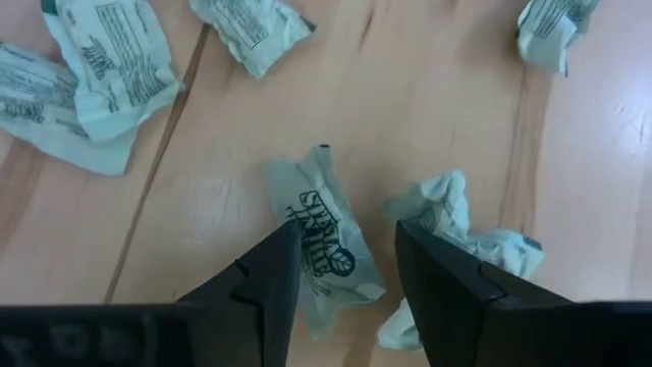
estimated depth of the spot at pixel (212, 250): 10.8 centimeters
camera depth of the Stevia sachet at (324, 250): 10.0 centimeters
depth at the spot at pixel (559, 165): 12.5 centimeters
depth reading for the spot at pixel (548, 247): 12.0 centimeters
